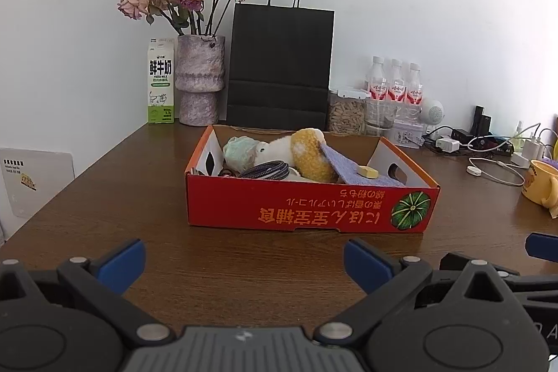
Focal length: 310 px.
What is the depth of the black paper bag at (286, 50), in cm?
76.6
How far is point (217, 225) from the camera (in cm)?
37.9
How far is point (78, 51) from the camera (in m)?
0.861
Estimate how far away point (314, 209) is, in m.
0.363
